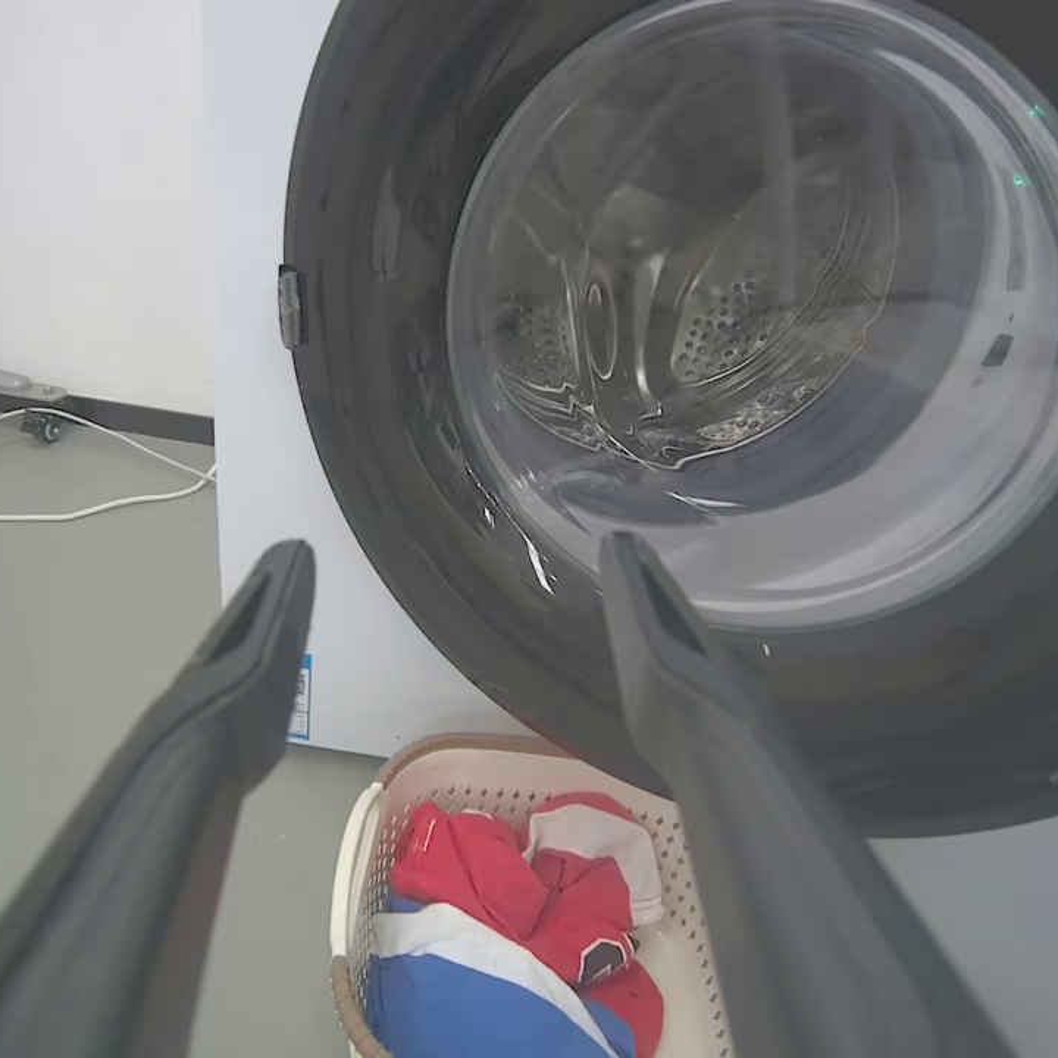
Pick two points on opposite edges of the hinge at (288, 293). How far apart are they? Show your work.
Real size ≈ 4.8 cm
Opposite edges: (285, 263), (295, 348)
Apparent size = √((295 - 285)² + (348 - 263)²) = 86 px
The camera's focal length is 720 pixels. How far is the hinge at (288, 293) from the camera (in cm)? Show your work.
Distance = focal length × real size / apparent size = 720 × 4.8 / 86 = 40.2 cm
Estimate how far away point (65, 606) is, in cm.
83.2
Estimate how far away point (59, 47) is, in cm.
89.9
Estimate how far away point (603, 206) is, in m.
0.444
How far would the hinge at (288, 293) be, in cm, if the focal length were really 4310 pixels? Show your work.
Distance = focal length × real size / apparent size = 4310 × 4.8 / 86 = 240.6 cm
